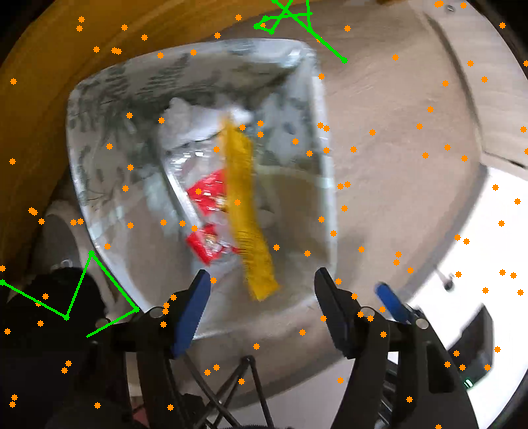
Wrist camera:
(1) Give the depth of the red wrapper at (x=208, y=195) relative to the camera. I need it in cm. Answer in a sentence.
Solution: The scene depth at the red wrapper at (x=208, y=195) is 27.8 centimetres.
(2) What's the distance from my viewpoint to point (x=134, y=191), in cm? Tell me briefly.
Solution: Point (x=134, y=191) is at a depth of 20.2 centimetres.
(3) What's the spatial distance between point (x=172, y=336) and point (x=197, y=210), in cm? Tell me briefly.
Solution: Going straight from point (x=172, y=336) to point (x=197, y=210) covers 23.2 centimetres.
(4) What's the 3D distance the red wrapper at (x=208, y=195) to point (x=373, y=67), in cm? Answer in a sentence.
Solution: The Euclidean distance from the red wrapper at (x=208, y=195) to point (x=373, y=67) measures 43.2 centimetres.
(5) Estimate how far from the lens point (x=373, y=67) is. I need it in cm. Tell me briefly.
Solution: Point (x=373, y=67) lies at roughly 29.2 centimetres from the camera.
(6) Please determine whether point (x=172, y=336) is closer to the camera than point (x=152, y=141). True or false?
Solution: true
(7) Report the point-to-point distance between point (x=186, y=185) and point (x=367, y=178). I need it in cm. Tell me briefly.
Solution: Point (x=186, y=185) and point (x=367, y=178) are 35.5 centimetres apart.
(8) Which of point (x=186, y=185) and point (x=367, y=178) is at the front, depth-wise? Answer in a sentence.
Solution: Looking at point (x=186, y=185) and point (x=367, y=178), what sits nearer the lens is point (x=186, y=185).
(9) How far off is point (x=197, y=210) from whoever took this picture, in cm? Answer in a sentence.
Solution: From the viewpoint of this photo, point (x=197, y=210) is 28.1 centimetres away.
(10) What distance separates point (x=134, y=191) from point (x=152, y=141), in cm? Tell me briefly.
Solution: The Euclidean distance from point (x=134, y=191) to point (x=152, y=141) measures 7.8 centimetres.
